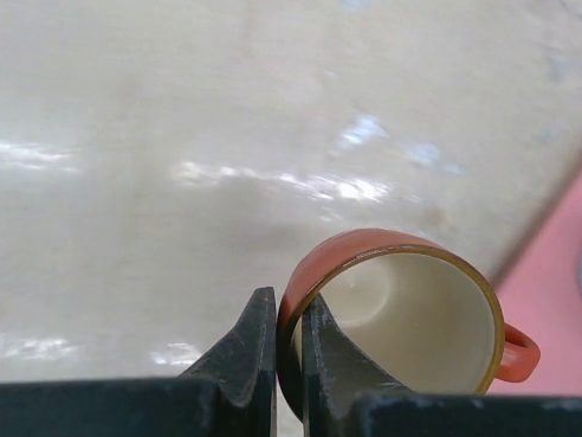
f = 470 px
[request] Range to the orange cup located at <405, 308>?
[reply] About 16.4 cm.
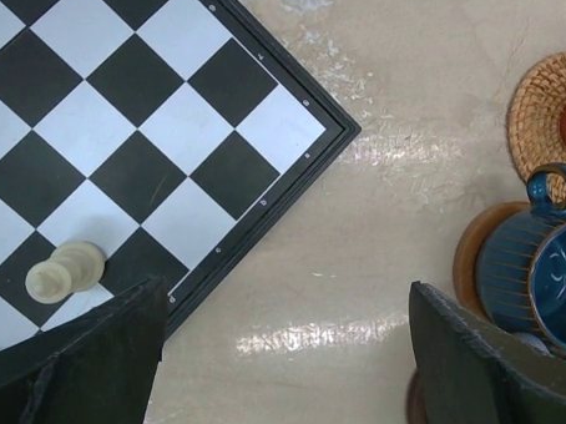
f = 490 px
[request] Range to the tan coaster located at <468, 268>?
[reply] About 29.8 cm.
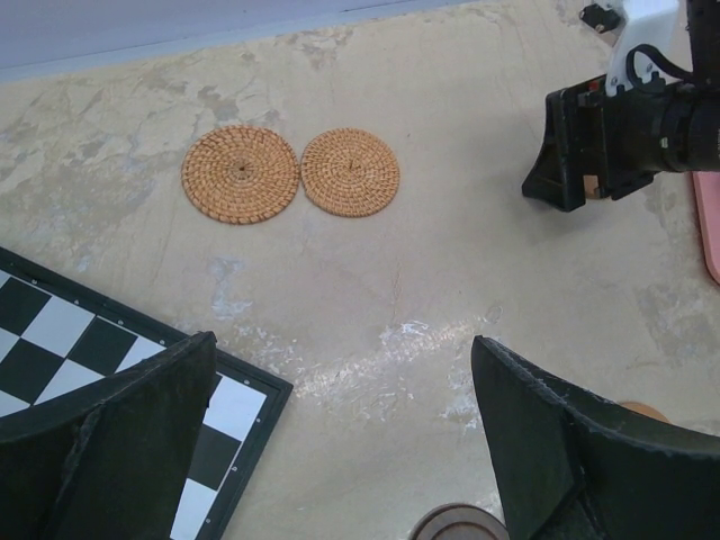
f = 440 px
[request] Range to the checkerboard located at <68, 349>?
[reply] About 31.6 cm.
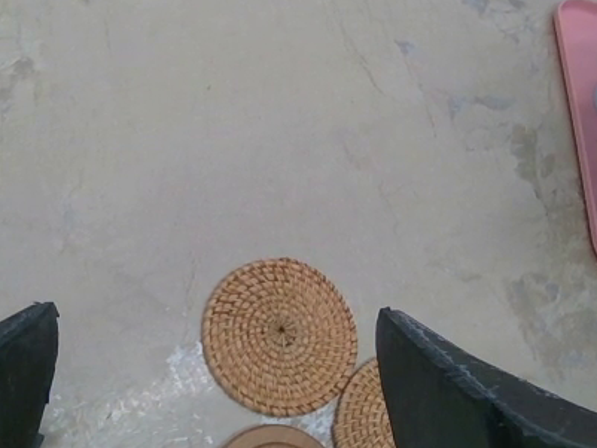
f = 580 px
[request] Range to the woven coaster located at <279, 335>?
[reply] About 39.3 cm.
